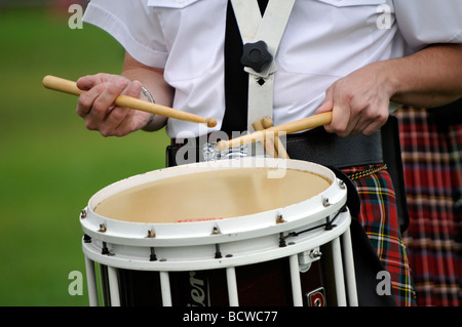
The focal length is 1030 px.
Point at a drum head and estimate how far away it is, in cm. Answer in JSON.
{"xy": [212, 196], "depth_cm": 156.1}
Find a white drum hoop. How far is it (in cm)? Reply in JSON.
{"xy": [224, 234], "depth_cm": 136.8}
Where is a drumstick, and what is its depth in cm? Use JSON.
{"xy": [128, 101], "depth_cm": 167.6}
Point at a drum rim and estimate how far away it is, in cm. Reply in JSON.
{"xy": [207, 227], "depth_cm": 137.8}
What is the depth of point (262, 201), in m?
1.499
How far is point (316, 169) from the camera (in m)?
1.598
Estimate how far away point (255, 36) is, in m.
1.690
